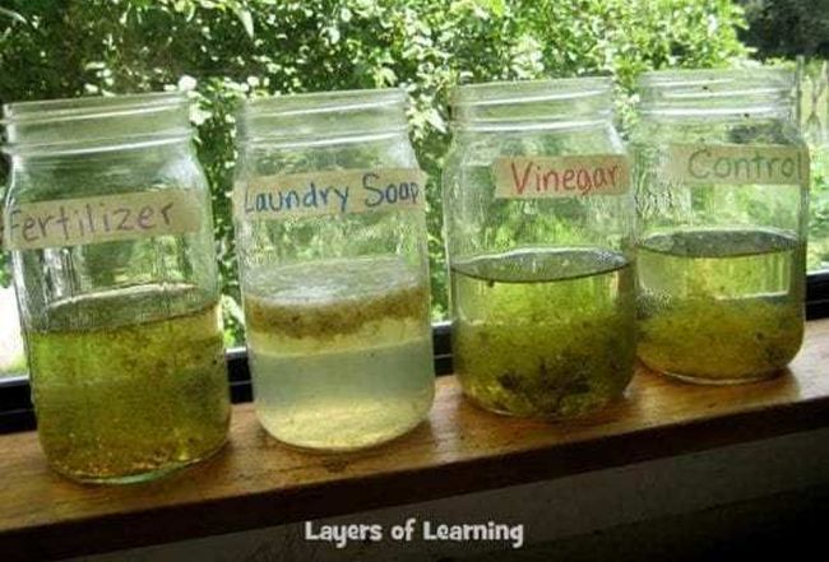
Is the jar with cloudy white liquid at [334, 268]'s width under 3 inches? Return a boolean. False
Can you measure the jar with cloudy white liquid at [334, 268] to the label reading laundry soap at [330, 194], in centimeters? 5.1 centimeters.
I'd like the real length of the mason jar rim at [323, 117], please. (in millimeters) 83 millimeters.
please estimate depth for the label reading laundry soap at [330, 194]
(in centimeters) 71.4 centimeters.
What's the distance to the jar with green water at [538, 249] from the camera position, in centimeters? 78.4 centimeters.
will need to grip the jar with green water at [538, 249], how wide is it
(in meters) 0.093 meters.
